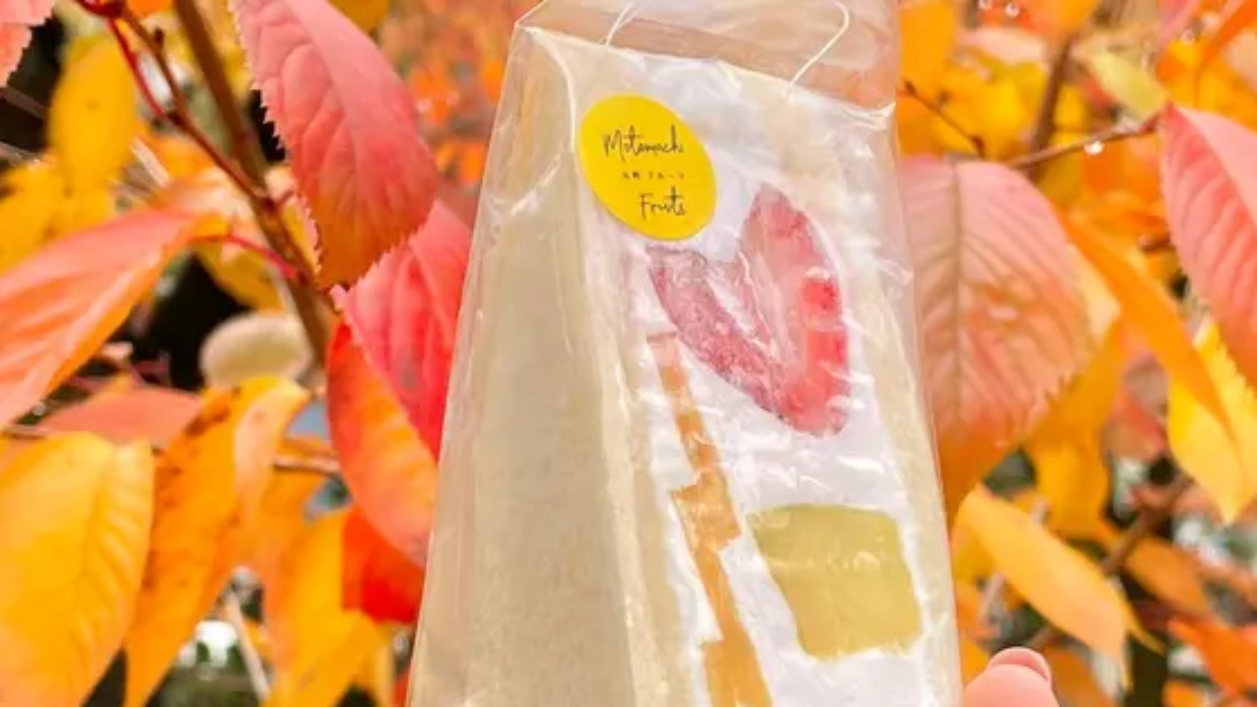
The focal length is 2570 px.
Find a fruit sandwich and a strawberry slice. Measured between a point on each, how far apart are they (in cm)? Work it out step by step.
Fruit sandwich: at (723, 620), depth ≈ 28.5 cm
Strawberry slice: at (766, 315), depth ≈ 29.5 cm
Difference across the image ≈ 3.5 cm
Depth difference = 29.5 - 28.5 = 1.0 cm
Straight-line distance = √(difference across the image² + depth difference²) = √(3.5² + 1.0²) = 3.6 cm
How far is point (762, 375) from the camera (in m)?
0.293
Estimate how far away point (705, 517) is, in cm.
28.6
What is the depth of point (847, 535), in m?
0.295
